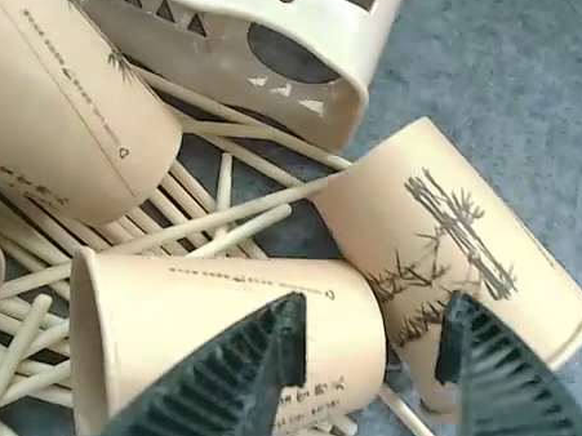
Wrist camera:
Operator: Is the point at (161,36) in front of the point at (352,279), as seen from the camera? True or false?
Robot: False
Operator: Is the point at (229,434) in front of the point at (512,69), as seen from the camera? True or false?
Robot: True
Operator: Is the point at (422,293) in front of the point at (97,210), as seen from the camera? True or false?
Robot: True
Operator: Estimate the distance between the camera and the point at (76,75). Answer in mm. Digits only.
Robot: 185
